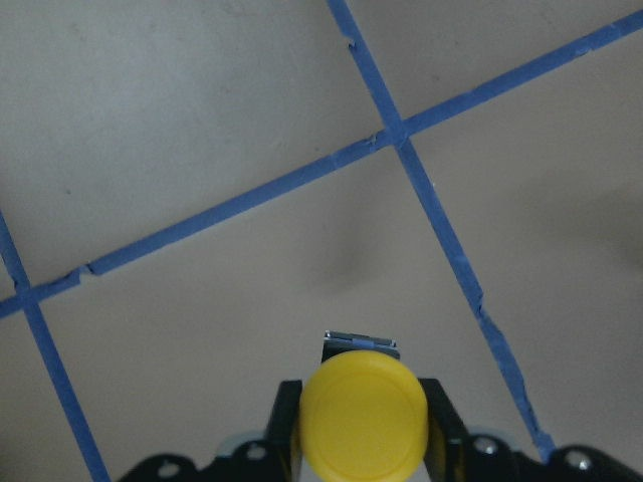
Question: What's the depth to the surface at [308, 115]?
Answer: 27.3 centimetres.

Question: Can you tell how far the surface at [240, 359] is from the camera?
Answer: 27.0 centimetres.

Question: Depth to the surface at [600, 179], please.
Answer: 26.0 centimetres.

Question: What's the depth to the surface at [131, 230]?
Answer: 27.8 centimetres.

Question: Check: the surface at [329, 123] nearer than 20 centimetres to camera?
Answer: No.

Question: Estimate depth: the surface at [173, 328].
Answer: 27.4 centimetres.

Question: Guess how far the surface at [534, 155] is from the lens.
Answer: 26.3 centimetres.

